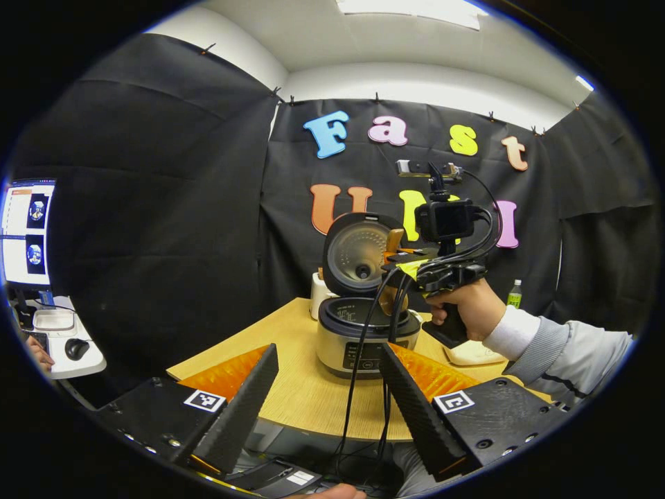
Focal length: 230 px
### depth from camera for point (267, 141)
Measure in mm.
1048 mm

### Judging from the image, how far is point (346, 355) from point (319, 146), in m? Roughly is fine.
1.11 m

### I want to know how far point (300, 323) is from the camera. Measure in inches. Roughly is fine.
26 in

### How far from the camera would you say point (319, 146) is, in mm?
1073 mm

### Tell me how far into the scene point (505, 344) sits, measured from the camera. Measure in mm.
207 mm

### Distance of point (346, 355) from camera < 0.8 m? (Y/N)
Y

